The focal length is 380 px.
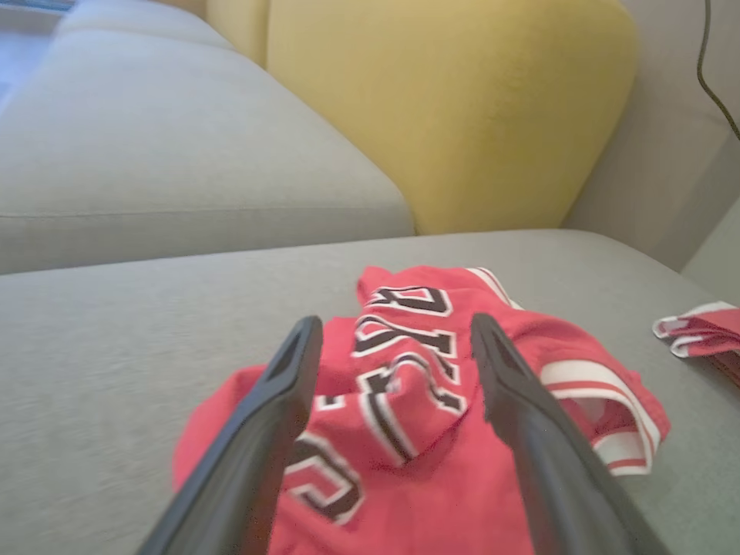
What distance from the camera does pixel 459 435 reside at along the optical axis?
13.8 centimetres

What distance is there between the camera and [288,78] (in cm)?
114.8

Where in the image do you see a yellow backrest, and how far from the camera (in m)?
(455,101), 0.557 m

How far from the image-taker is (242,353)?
22.1 cm

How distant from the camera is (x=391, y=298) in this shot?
0.188 m

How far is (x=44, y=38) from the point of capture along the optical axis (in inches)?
97.40

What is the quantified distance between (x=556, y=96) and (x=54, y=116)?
2.254ft

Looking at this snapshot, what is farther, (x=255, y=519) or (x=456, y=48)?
(x=456, y=48)

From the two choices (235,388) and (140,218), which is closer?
(235,388)

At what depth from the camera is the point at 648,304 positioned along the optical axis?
38.2cm

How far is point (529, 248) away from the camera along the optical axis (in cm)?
44.3

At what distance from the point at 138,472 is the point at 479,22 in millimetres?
618

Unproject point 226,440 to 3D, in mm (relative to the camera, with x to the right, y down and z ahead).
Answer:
(-26, 30, 68)

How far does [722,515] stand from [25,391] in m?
0.376

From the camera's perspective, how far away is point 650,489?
19.3 centimetres

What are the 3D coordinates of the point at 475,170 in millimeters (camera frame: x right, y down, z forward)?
(161, -162, 570)

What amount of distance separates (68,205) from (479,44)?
1.756ft

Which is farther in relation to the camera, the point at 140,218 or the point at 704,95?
the point at 704,95
